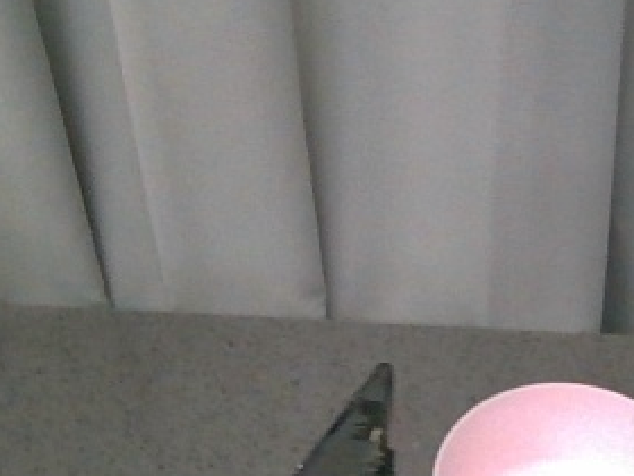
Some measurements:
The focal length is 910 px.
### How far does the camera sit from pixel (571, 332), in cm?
roughly 54.2 cm

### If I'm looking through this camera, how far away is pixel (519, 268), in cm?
roughly 52.2 cm

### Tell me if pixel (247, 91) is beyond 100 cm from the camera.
no

